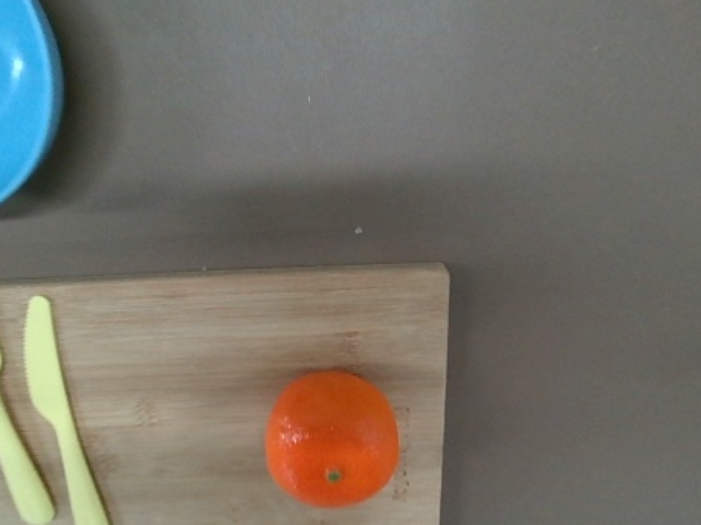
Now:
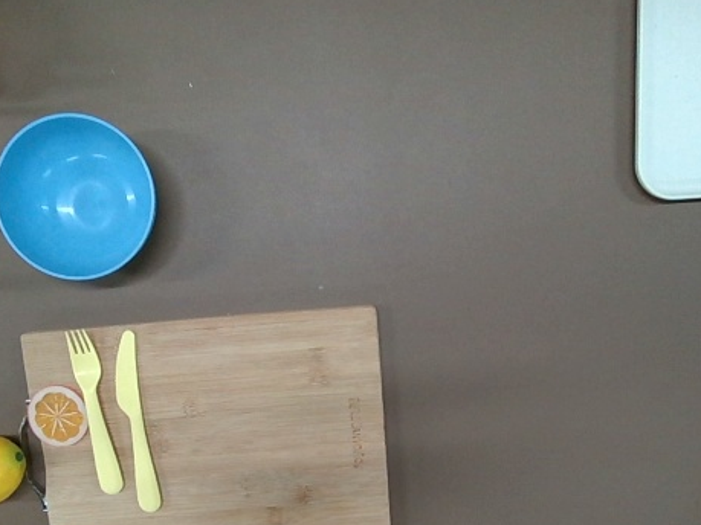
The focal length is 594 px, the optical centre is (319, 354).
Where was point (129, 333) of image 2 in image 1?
[40, 300]
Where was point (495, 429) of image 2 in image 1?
[603, 448]
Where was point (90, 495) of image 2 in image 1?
[9, 522]
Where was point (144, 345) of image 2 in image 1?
[67, 319]
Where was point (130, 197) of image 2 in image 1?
[15, 58]
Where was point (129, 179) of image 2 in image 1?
[7, 20]
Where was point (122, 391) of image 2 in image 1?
[39, 386]
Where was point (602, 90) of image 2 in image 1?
out of view
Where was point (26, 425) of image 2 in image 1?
out of view
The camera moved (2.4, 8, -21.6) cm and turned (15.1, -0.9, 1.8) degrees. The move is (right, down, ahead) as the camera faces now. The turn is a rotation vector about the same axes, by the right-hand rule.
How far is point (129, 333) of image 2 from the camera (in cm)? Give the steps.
Match in image 1: (40, 300)
Lens distortion: small
With the camera's turn undone = (40, 300) rotated by (-15.1, 0.9, -1.8) degrees = (49, 466)
Parallax in y = 466 - 333 = 133 px
Pixels from centre = 466 - 354 = 112 px
Depth = (focal length * move down - pixels from centre * move ahead) / parallax = (594 * 8 - 112 * (-21.6)) / 133 = (4752 - (-2419.2)) / 133 = 7171.2 / 133 = 53.9 cm
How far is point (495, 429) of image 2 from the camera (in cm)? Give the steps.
Match in image 1: (603, 448)
Lens distortion: small
With the camera's turn undone = (603, 448) rotated by (-15.1, 0.9, -1.8) degrees = (644, 611)
Parallax in y = 611 - 429 = 182 px
Pixels from centre = 611 - 354 = 257 px
Depth = (focal length * move down - pixels from centre * move ahead) / parallax = (594 * 8 - 257 * (-21.6)) / 182 = (4752 - (-5551.2)) / 182 = 10303.2 / 182 = 56.6 cm
